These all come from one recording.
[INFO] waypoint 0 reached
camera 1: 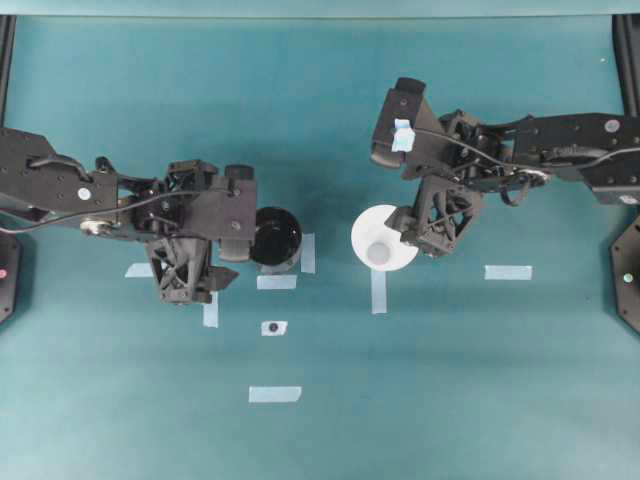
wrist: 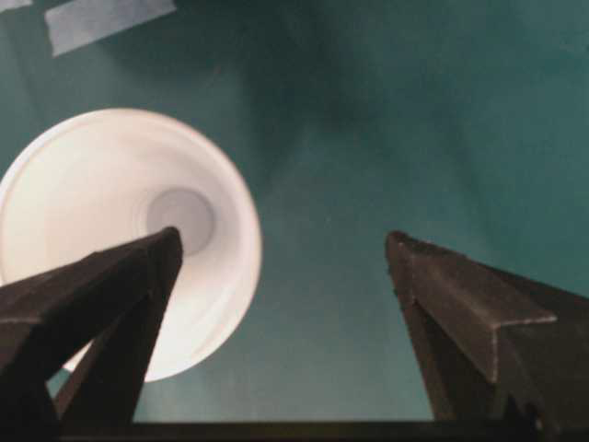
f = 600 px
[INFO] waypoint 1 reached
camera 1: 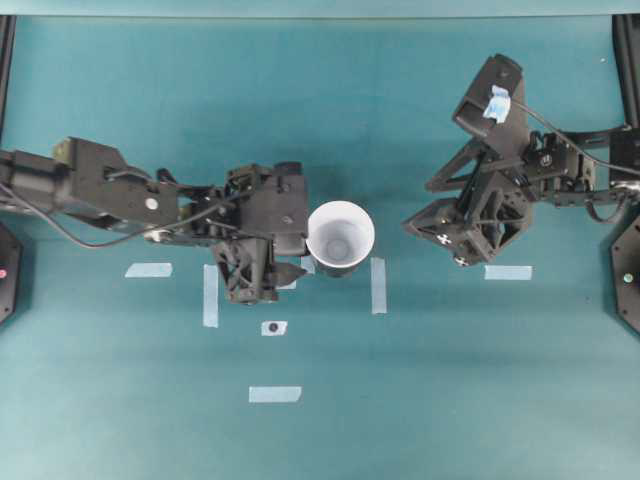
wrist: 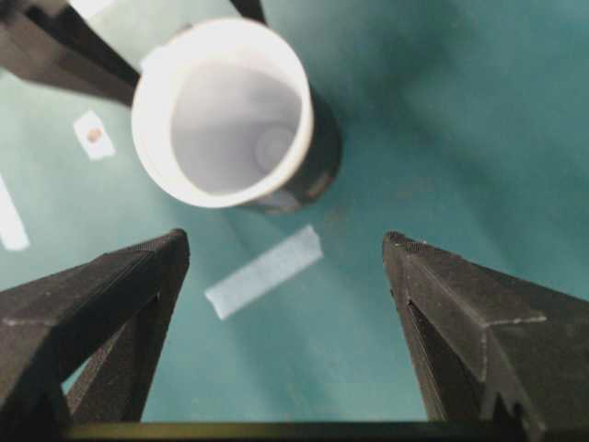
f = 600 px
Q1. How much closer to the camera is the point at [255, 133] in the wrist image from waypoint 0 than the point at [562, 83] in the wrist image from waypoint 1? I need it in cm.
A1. 4.8 centimeters

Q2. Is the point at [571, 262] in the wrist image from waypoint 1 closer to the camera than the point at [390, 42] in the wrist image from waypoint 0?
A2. no

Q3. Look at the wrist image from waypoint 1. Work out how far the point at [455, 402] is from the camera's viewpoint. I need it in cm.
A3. roughly 11.7 centimeters

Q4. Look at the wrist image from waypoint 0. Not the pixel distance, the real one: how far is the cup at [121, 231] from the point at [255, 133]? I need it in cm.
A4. roughly 6.7 centimeters

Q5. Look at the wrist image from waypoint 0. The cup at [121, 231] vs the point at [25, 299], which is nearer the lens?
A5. the point at [25, 299]

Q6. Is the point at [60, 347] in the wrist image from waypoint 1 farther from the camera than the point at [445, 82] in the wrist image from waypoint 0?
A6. no

